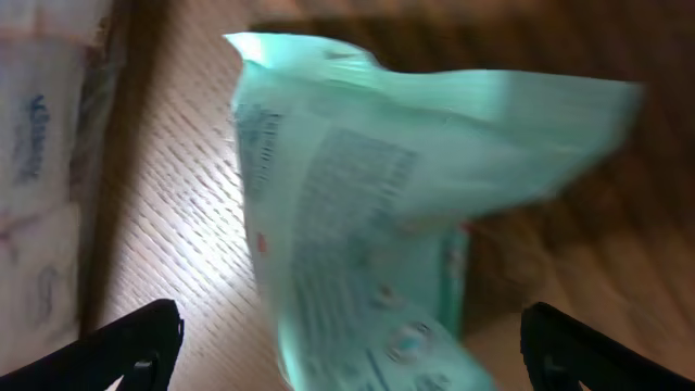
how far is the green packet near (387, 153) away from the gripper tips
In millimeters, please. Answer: 52 millimeters
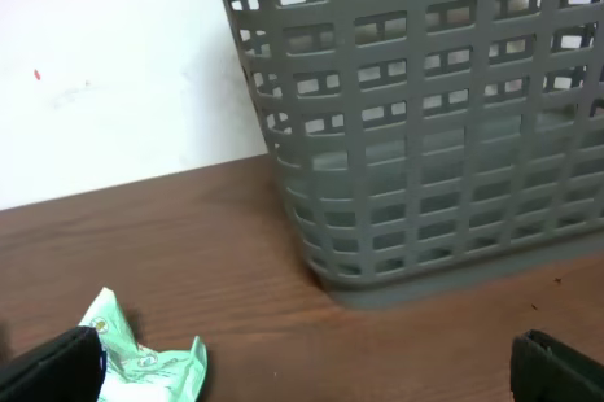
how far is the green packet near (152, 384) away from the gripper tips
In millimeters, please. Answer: 206 millimeters
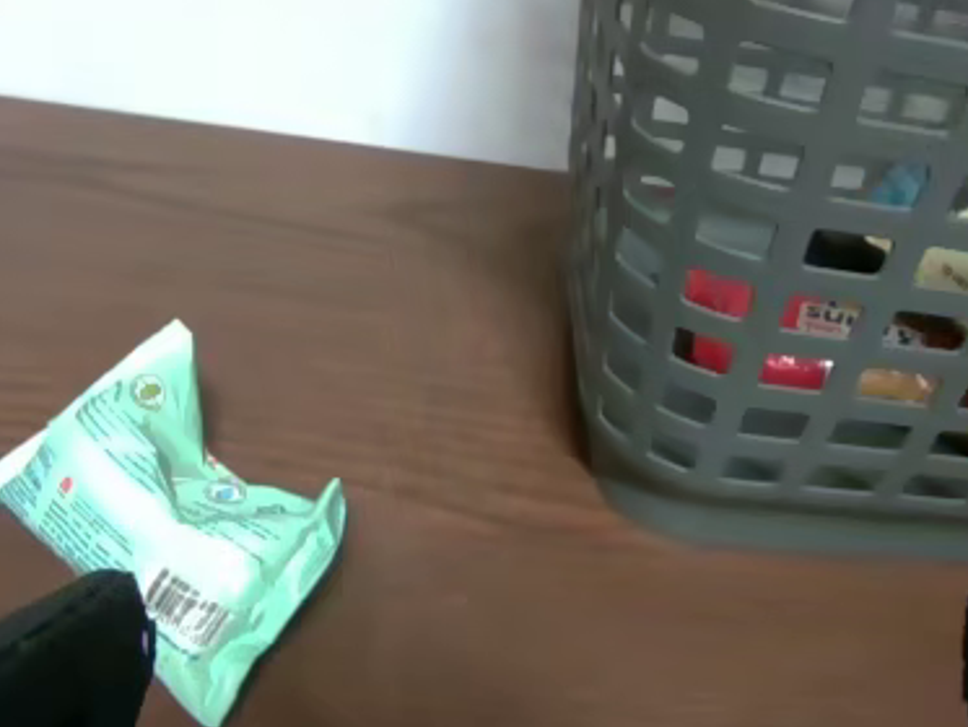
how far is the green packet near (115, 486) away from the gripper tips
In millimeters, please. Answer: 212 millimeters
